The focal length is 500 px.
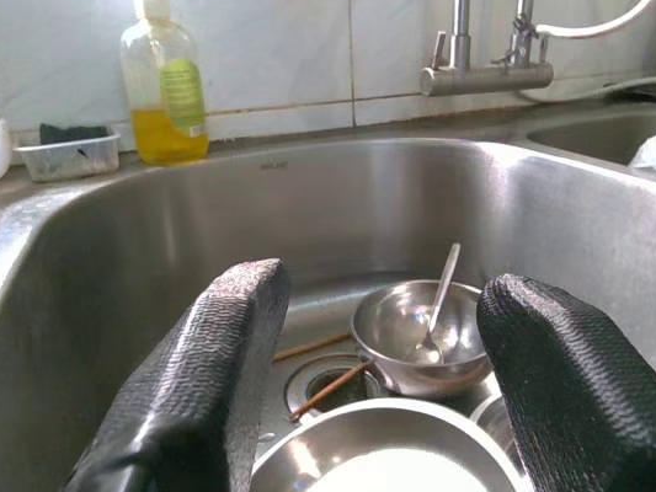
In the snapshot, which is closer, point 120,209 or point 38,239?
point 38,239

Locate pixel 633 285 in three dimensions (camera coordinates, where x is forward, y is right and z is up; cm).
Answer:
(40.6, 25.4, -3.3)

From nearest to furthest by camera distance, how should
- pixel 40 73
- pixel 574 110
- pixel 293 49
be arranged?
pixel 40 73
pixel 293 49
pixel 574 110

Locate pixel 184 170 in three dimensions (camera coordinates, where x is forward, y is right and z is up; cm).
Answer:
(50.3, -14.2, 7.5)

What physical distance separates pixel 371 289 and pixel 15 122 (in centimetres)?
41.0

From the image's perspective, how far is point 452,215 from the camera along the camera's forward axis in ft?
1.853

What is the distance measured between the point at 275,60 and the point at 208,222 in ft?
0.651

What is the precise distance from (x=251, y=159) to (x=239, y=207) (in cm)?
5.3

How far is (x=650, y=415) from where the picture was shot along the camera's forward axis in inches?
2.29

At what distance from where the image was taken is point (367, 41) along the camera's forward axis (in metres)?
0.596

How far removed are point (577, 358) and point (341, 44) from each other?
578 mm

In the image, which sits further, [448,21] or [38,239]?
[448,21]

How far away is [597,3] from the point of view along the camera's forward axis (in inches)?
27.69

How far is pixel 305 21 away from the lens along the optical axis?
1.849 feet

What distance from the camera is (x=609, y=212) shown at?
41.9cm

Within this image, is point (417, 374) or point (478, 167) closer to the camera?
point (417, 374)

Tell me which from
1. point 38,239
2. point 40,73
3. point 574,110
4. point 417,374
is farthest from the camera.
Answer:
point 574,110

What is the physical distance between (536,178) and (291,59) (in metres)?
0.300

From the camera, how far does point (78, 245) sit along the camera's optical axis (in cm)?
40.0

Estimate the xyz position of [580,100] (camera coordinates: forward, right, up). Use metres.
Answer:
(0.724, 0.375, 0.217)

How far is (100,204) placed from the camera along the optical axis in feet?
1.431

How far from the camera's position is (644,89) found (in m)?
0.720

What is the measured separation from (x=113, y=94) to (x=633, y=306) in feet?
1.733
